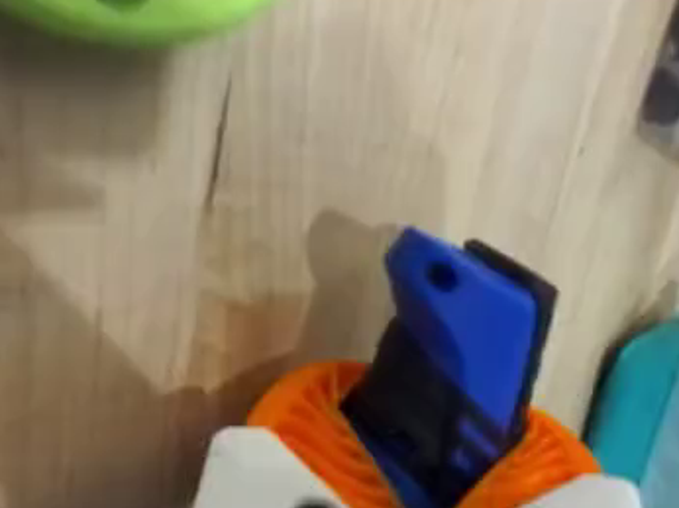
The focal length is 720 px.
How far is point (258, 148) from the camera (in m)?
0.170
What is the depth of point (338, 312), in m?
0.204
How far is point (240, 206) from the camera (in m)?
0.172
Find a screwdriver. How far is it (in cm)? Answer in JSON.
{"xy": [452, 359], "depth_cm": 17.0}
